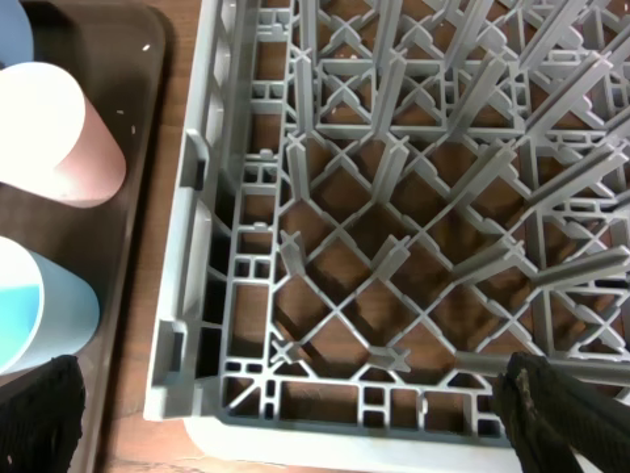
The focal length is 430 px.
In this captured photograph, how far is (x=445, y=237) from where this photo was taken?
30.1cm

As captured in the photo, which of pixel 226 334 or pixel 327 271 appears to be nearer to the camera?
pixel 226 334

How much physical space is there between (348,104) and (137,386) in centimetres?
24.9

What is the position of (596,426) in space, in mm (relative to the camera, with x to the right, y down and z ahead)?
(42, 29, 67)

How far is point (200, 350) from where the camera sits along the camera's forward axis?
257 millimetres

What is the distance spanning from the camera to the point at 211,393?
0.809 feet

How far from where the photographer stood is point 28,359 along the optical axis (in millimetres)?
212

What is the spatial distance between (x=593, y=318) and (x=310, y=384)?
0.177 meters

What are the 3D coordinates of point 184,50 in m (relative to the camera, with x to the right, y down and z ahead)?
(-0.109, -0.155, 0.346)

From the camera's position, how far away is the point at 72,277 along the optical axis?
0.263m

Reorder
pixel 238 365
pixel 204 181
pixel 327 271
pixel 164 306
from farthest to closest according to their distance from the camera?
pixel 327 271
pixel 238 365
pixel 204 181
pixel 164 306

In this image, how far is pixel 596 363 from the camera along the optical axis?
0.743ft

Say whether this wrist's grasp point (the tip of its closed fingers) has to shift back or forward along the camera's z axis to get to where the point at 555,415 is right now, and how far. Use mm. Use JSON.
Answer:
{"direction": "back", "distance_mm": 20}

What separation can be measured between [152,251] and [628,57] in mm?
379

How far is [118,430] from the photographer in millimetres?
273

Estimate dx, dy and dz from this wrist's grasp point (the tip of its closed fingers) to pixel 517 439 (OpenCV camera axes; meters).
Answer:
(0.047, 0.005, -0.009)

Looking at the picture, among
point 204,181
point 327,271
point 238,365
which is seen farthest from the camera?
point 327,271

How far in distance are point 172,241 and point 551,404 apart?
168mm

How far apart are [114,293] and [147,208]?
67 mm

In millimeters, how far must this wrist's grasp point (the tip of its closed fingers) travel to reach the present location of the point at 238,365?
187

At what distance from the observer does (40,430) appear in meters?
0.070

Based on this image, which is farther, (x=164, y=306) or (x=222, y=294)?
(x=222, y=294)

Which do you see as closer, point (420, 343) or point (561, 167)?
point (420, 343)

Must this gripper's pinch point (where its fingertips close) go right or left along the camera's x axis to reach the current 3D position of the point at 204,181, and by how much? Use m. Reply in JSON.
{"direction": "left", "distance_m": 0.054}

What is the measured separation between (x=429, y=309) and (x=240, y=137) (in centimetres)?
17.0

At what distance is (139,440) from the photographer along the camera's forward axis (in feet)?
0.891

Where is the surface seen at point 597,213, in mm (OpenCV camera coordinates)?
(182, -15, 287)
